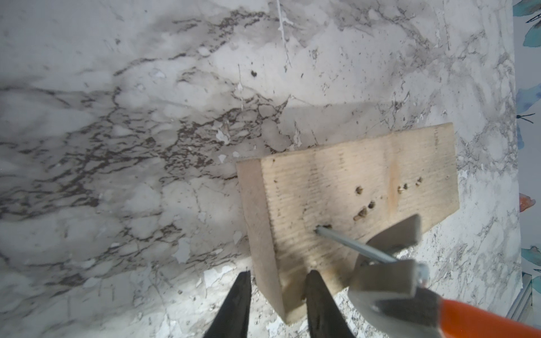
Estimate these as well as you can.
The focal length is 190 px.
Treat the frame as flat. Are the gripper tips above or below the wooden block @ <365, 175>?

In the frame, the gripper tips are below the wooden block @ <365, 175>.

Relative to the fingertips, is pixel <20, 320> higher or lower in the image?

In the image, pixel <20, 320> appears lower than the fingertips.

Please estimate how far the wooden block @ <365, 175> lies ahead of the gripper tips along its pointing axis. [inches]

That'd be 1.5 inches.

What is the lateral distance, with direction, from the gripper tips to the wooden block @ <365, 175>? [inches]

2.2 inches to the right.

